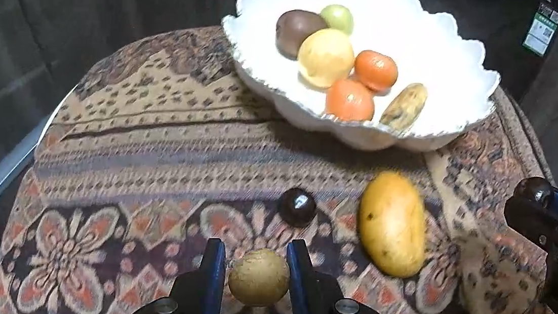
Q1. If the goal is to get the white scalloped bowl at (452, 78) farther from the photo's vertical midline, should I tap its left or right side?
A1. Left.

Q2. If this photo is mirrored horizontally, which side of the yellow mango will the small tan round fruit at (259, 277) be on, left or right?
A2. Right.

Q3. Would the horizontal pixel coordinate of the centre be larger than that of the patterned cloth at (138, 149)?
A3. Yes.

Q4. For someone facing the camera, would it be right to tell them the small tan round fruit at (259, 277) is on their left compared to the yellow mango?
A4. No.

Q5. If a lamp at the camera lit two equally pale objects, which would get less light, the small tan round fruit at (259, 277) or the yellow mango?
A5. The yellow mango.

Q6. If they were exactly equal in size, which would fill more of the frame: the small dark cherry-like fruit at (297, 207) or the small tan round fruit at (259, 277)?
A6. The small tan round fruit.

